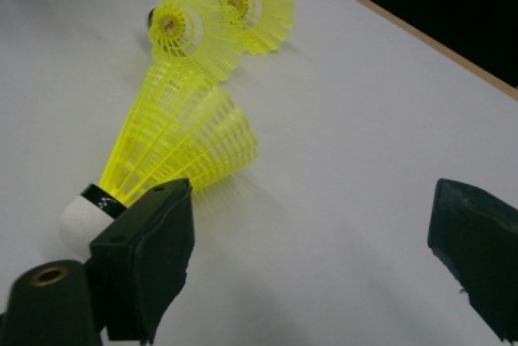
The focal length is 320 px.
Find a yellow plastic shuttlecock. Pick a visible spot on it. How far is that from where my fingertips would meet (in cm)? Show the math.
Where the fingertips would meet: at (309, 193), depth ≈ 11.2 cm
Yellow plastic shuttlecock: at (194, 29), depth ≈ 22.3 cm
Ahead = object depth − fingertip depth = 22.3 − 11.2 = 11.1 cm
Right of the fingertips ≈ -7.2 cm
Down from the fingertips ≈ -10.9 cm
Distance = √(ahead² + right² + down²) = √(11.1² + (-7.2)² + (-10.9)²) = 17.1 cm
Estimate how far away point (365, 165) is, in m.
0.211
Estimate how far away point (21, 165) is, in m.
0.149
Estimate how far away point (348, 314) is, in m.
0.141
